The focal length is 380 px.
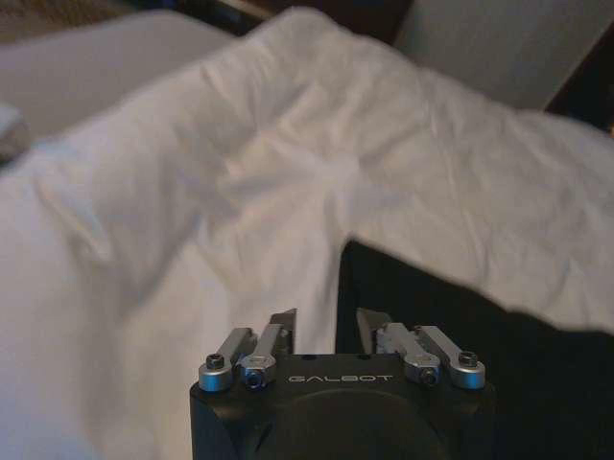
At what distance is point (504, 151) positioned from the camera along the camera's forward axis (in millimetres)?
928

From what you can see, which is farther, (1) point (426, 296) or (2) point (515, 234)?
(2) point (515, 234)

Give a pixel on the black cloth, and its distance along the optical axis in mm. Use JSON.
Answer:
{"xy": [547, 383], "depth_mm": 362}

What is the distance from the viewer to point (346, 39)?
130.9cm

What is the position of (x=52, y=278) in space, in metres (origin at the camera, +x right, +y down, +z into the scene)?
(-0.148, 0.024, 0.218)

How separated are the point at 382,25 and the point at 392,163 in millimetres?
2521

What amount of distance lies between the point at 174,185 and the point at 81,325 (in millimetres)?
147

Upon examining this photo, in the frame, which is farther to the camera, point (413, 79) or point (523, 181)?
point (413, 79)

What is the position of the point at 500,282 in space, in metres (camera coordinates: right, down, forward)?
(0.235, 0.056, 0.464)

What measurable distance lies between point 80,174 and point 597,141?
152.8 cm

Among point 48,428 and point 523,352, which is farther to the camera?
point 523,352

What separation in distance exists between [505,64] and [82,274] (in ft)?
12.270

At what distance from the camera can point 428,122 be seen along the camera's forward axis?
2.796ft

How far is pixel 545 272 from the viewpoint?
0.525 meters

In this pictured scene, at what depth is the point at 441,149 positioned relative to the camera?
733mm

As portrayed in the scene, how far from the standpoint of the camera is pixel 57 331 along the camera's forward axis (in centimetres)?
20.5

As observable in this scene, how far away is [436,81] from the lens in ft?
4.340

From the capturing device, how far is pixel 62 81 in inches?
30.56
